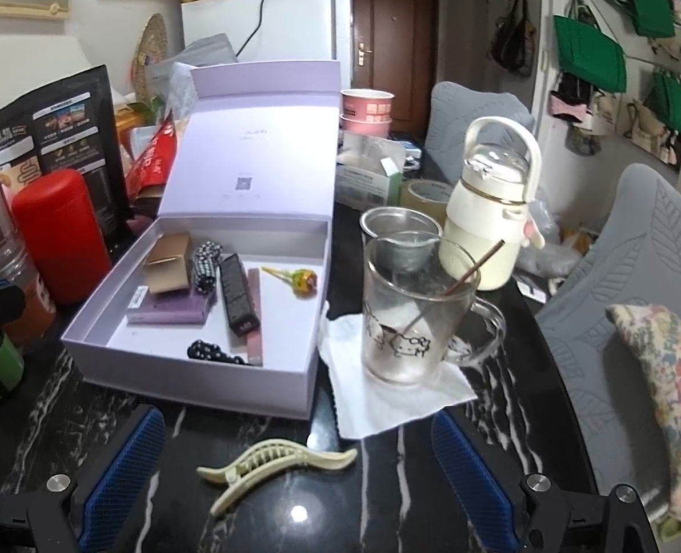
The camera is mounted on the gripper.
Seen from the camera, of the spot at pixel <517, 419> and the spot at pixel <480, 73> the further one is the spot at pixel <480, 73>.
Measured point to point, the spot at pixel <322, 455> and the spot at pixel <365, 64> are 393.7 centimetres apart.
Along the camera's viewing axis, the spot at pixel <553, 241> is 179.6 centimetres out.
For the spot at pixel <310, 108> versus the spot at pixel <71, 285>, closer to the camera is the spot at pixel <71, 285>.
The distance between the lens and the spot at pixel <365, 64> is 331.3 centimetres.
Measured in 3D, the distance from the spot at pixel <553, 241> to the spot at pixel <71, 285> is 216.5 centimetres.
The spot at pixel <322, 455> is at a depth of 22.0 centimetres.
